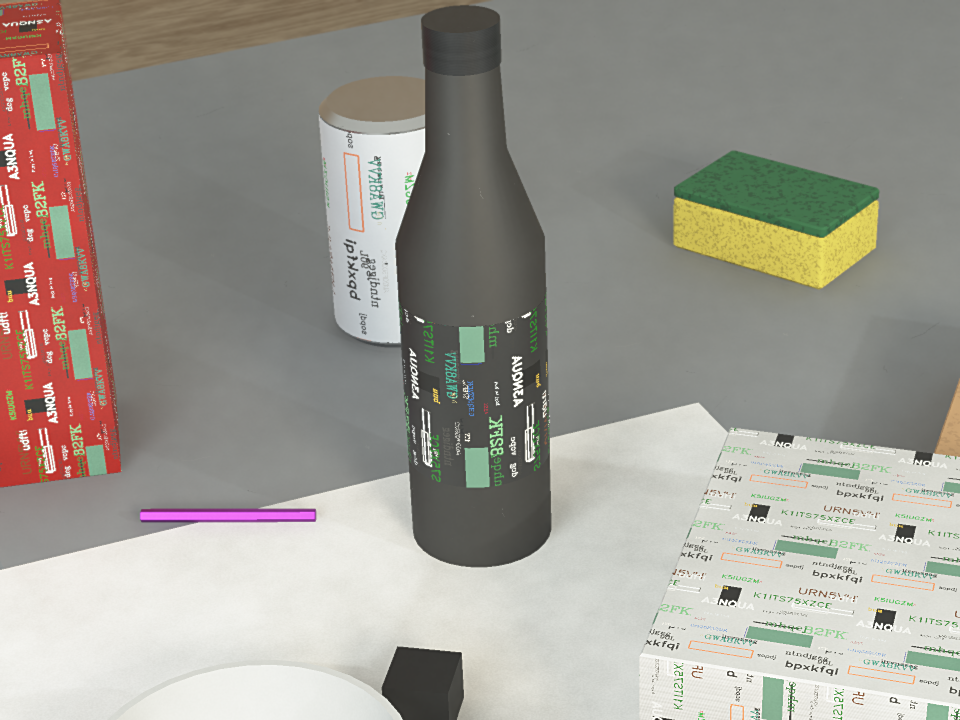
How far off is the bottle located at (473, 314) from whoever took this picture in centimetres? A rough figure will do. Leave out the unit. 81
Give the depth of the block located at (425, 684) relative to the camera. Use centimetres. A rough figure will do. Leave out the unit. 77
Quick check: how far is pixel (269, 78) from the bottle located at (473, 314) in centimetres? A rough figure will do. Leave out the unit. 59
How far does pixel (112, 315) lie from the point of view of this shot in centimetres? A rough figure will do. Leave out the unit. 108
Depth comparison between pixel (269, 78) and pixel (359, 319): which is farther? pixel (269, 78)
Need depth of the sponge located at (776, 218) from the camera. Use centimetres. A rough figure will do. Leave out the unit. 107
Could you estimate how far pixel (516, 541) is from the camera in centimetres? A rough figure will do. Leave out the unit. 87
Pixel (719, 604) or pixel (599, 268), farther from camera? pixel (599, 268)
